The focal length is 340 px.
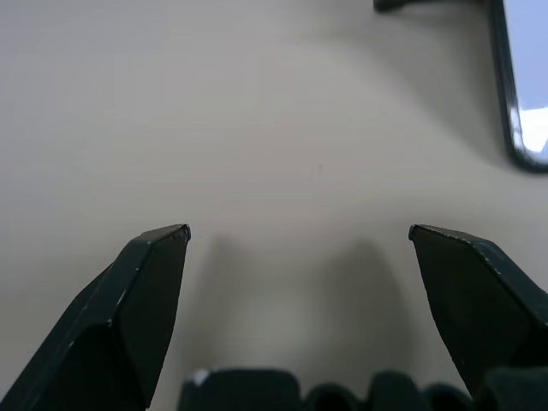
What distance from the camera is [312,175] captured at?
128 mm

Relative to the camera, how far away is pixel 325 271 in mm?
110

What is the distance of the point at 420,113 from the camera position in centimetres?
13.8

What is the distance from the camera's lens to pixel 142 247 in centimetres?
7.3

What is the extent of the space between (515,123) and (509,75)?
18 millimetres

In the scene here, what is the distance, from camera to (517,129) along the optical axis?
123 mm

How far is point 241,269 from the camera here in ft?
0.370

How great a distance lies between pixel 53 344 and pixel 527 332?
8.2 centimetres

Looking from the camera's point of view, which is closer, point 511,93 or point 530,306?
point 530,306

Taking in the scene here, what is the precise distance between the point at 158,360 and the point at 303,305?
47 millimetres

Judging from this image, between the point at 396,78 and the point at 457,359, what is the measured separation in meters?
0.114

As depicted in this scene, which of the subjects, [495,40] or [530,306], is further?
[495,40]

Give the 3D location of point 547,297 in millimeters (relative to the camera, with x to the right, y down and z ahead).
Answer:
(51, 17, 62)

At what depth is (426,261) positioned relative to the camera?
0.305 feet

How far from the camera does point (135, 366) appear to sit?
6.3 centimetres

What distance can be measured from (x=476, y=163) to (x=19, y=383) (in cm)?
14.7

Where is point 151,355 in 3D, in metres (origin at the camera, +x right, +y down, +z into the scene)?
(-0.026, 0.031, 0.071)

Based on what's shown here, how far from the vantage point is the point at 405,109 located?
13.9 cm

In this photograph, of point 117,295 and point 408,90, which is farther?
point 408,90

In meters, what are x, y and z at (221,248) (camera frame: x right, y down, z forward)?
(-0.018, 0.014, 0.116)

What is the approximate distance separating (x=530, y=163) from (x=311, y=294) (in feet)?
0.312
